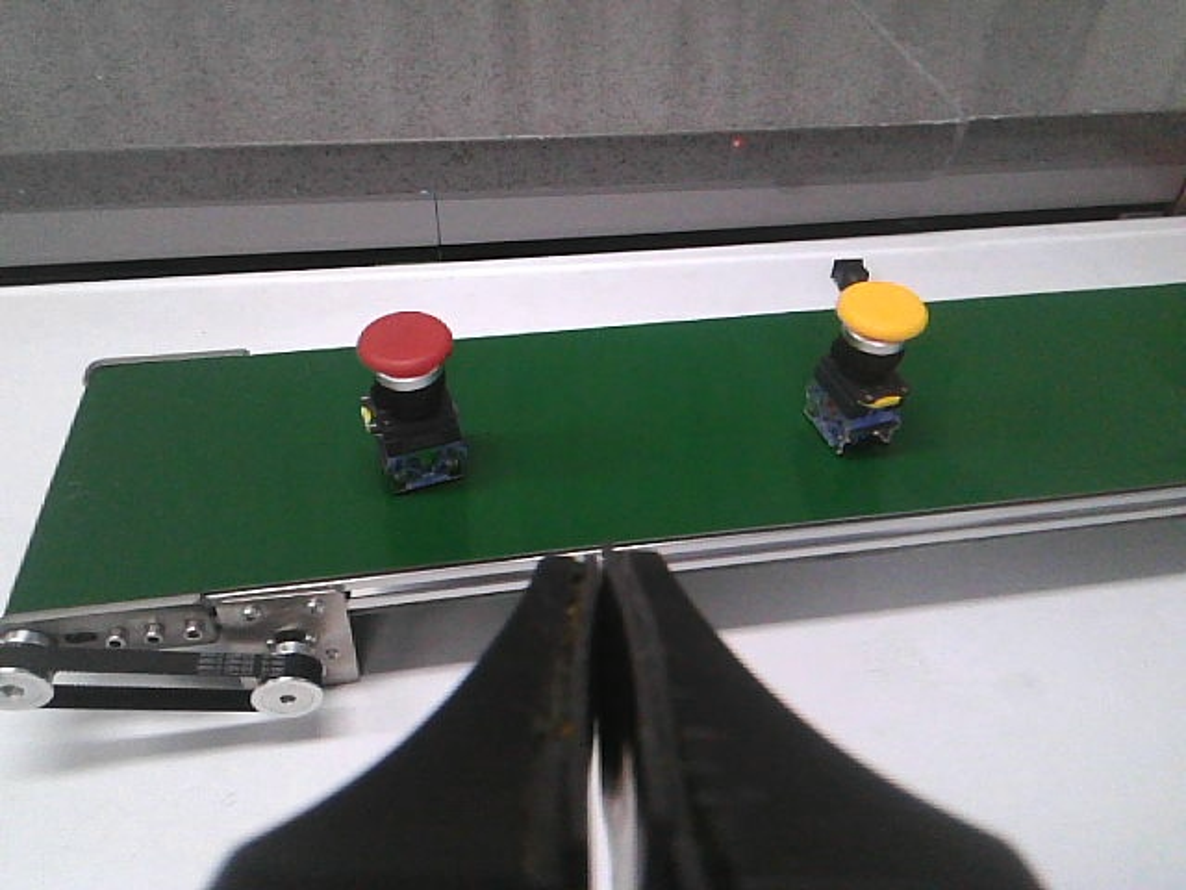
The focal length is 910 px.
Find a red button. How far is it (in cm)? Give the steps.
Pixel: (404, 343)
Opposite edges: (358, 344), (451, 344)
Apparent size = 451 - 358 = 93 px
Real size ≈ 3.6 cm
Distance = focal length · real size / apparent size = 910 · 3.6 / 93 = 35.2 cm
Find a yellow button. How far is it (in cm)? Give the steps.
Pixel: (879, 310)
Opposite edges: (838, 312), (927, 312)
Apparent size = 927 - 838 = 89 px
Real size ≈ 3.6 cm
Distance = focal length · real size / apparent size = 910 · 3.6 / 89 = 36.8 cm
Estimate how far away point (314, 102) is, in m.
0.622
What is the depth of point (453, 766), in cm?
6.9
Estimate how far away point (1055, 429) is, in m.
0.442
